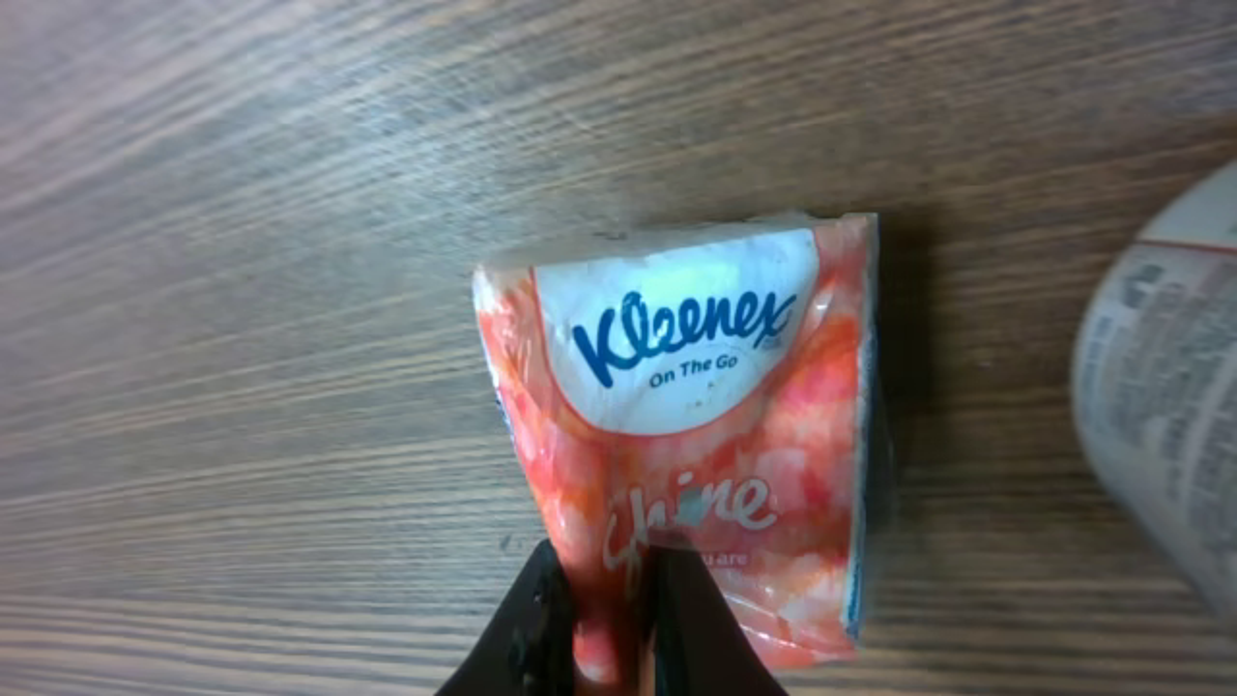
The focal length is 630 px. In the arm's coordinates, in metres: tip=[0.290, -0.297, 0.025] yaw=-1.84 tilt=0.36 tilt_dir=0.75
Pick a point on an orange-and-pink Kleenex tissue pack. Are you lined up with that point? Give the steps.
Orange-and-pink Kleenex tissue pack: at (687, 435)
Going straight down, the gripper lands at: (665, 475)
Error right in the image ~ 0.010 m
Error up in the image ~ 0.024 m
Image right, in the arm's axes = (cos(yaw), sin(yaw)) = (cos(-1.84), sin(-1.84)) = (-0.266, -0.964)
Image up, in the arm's axes = (-sin(yaw), cos(yaw)) = (0.964, -0.266)
Move = error right * image right + error up * image up = 0.010 * (-0.266, -0.964) + 0.024 * (0.964, -0.266) = (0.020, -0.016) m
New position = tip + move = (0.290, -0.297) + (0.020, -0.016) = (0.310, -0.313) m
Distance to move = sqrt(0.020**2 + (-0.016)**2) = 0.026 m
Lined up (within 0.02 m)? 0.026 >= 0.02, so no
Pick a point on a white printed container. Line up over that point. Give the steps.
White printed container: at (1172, 387)
Going straight down, the gripper lands at: (665, 475)
Error right in the image ~ 0.062 m
Error up in the image ~ 0.037 m
Image right, in the arm's axes = (cos(yaw), sin(yaw)) = (cos(-1.84), sin(-1.84)) = (-0.266, -0.964)
Image up, in the arm's axes = (-sin(yaw), cos(yaw)) = (0.964, -0.266)
Move = error right * image right + error up * image up = 0.062 * (-0.266, -0.964) + 0.037 * (0.964, -0.266) = (0.019, -0.070) m
New position = tip + move = (0.290, -0.297) + (0.019, -0.070) = (0.309, -0.367) m
Distance to move = sqrt(0.019**2 + (-0.070)**2) = 0.073 m
Lined up to begin with (within 0.02 m)? 0.073 >= 0.02, so no
